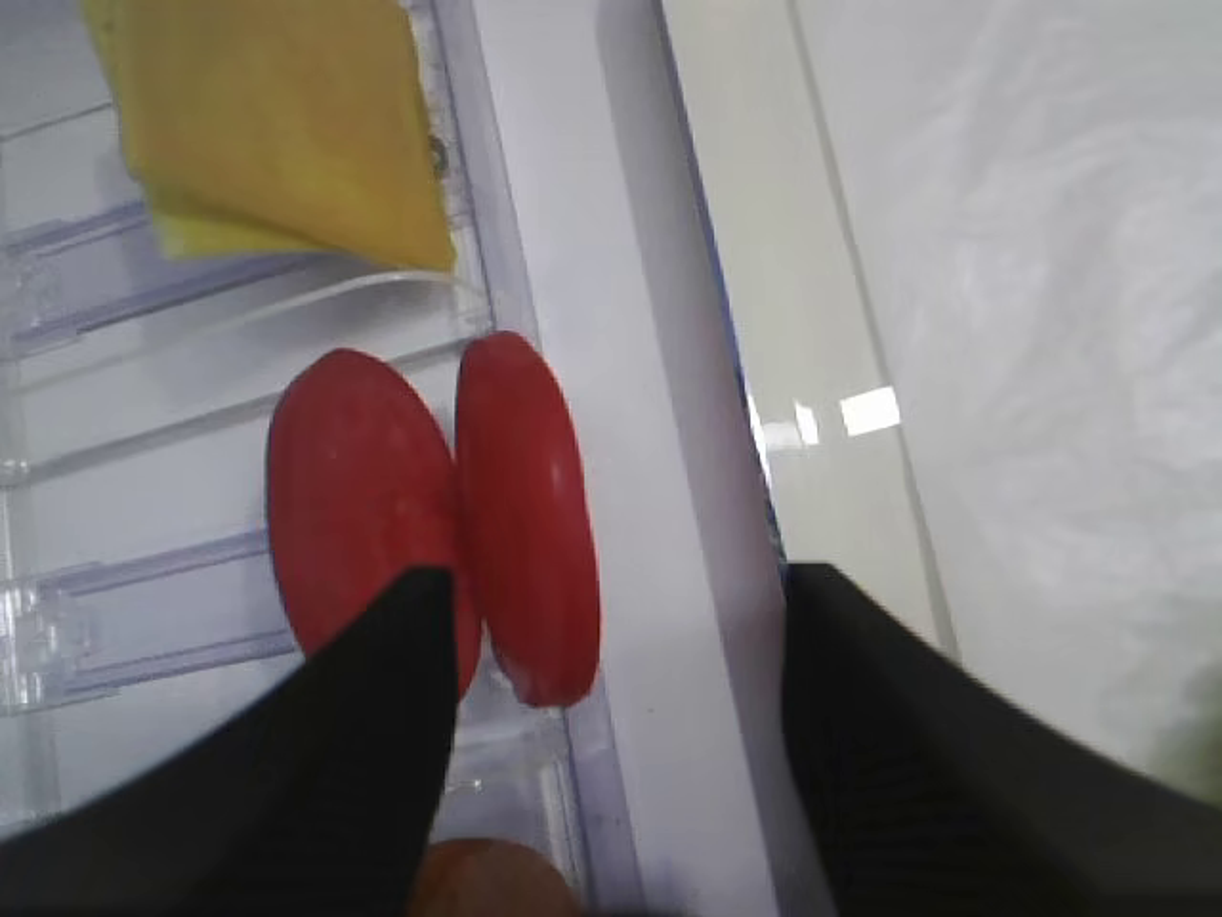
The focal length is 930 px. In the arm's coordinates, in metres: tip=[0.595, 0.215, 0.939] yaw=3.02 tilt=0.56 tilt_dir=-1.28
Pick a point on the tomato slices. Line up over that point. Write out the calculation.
Tomato slices: pixel (520, 512)
Where the gripper would land: (727, 586)
Offset right in the picture ~ -0.032 m
Offset up in the picture ~ 0.017 m
Picture right, in the arm's axes = (cos(yaw), sin(yaw)) = (cos(3.02), sin(3.02)) = (-0.993, 0.121)
Picture up, in the arm's axes = (-sin(yaw), cos(yaw)) = (-0.121, -0.993)
Move = offset right * picture right + offset up * picture up = -0.032 * (-0.993, 0.121) + 0.017 * (-0.121, -0.993) = (0.030, -0.021) m
Target = tip + move = (0.595, 0.215) + (0.030, -0.021) = (0.625, 0.194) m
Length of the move = sqrt(0.030**2 + (-0.021)**2) = 0.037 m
Lined up before moving (within 0.02 m)? 0.037 >= 0.02, so no
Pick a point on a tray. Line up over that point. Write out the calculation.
Tray: pixel (810, 287)
Where the gripper would land: (727, 586)
Offset right in the picture ~ 0.023 m
Offset up in the picture ~ 0.074 m
Picture right, in the arm's axes = (cos(yaw), sin(yaw)) = (cos(3.02), sin(3.02)) = (-0.993, 0.121)
Picture up, in the arm's axes = (-sin(yaw), cos(yaw)) = (-0.121, -0.993)
Move = offset right * picture right + offset up * picture up = 0.023 * (-0.993, 0.121) + 0.074 * (-0.121, -0.993) = (-0.032, -0.071) m
Target = tip + move = (0.595, 0.215) + (-0.032, -0.071) = (0.563, 0.144) m
Length of the move = sqrt((-0.032)**2 + (-0.071)**2) = 0.078 m
Lined up before moving (within 0.02 m)? 0.078 >= 0.02, so no
